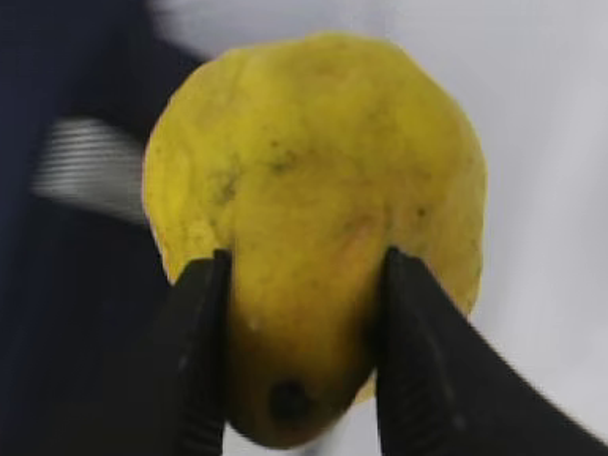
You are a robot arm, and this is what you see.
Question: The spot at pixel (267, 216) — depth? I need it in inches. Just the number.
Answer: 4.7

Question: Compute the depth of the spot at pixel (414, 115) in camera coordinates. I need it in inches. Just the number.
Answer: 5.3

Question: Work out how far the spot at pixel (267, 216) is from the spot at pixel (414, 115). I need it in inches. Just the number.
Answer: 1.4

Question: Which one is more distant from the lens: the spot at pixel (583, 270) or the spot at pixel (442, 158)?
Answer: spot at pixel (583, 270)

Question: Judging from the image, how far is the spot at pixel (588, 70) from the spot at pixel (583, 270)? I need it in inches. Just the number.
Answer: 3.4

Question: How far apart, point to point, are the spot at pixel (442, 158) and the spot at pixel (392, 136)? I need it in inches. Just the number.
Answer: 0.4

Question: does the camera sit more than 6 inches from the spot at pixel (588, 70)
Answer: yes

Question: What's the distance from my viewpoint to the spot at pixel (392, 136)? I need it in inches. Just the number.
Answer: 5.1

